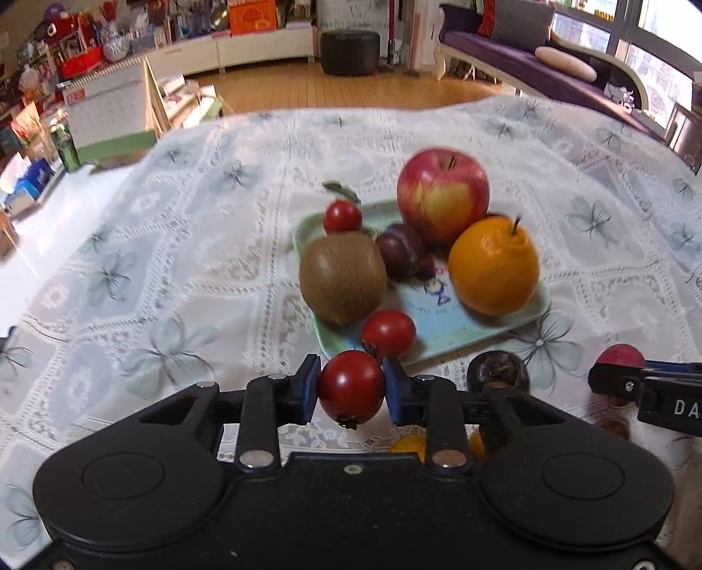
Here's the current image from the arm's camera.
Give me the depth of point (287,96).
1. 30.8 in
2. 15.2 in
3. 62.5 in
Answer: 3
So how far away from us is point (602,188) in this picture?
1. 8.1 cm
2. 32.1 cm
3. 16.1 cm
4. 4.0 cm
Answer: 2
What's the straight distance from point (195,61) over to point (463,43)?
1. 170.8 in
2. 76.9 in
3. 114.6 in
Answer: 2
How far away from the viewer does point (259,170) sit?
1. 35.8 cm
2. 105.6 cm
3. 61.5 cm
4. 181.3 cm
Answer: 1
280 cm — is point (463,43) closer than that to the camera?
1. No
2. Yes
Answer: 2
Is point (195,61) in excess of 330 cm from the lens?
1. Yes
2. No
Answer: 2
